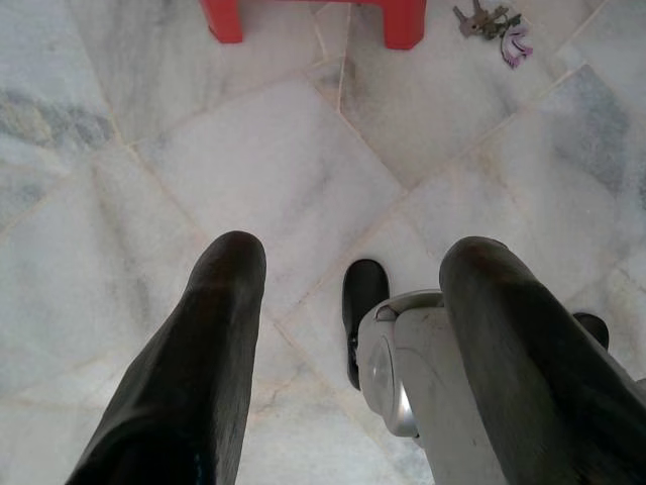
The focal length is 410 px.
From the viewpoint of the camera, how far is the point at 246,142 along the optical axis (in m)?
0.644

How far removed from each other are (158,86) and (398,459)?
2.261ft

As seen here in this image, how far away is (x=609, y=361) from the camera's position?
0.063 metres

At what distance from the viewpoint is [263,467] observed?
0.631m

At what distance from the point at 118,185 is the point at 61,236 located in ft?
0.417

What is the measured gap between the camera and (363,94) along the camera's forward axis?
25.02 inches

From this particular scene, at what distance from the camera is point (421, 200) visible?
2.054 ft

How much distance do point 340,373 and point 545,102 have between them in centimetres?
51.5

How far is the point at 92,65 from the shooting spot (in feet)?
2.188

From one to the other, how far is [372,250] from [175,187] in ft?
1.069

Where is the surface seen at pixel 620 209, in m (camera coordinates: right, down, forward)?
(0.441, -0.049, 0.615)

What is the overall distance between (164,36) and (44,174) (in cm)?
29.6

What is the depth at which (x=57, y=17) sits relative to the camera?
2.211ft

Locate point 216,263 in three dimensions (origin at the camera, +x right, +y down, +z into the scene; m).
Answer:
(-0.023, 0.004, 0.086)

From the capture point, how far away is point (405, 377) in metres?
0.231

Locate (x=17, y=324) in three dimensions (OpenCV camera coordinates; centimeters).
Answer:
(-50.2, 13.4, 66.5)

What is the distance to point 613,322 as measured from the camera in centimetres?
61.6

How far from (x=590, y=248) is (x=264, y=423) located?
1.847 ft
